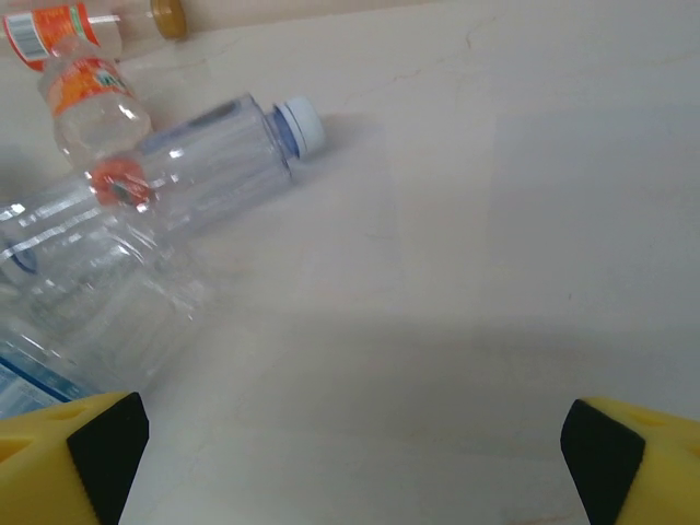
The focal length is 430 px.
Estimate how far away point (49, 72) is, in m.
0.307
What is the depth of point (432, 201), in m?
0.233
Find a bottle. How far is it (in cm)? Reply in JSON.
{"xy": [101, 120], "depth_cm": 27.4}
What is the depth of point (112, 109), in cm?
27.7
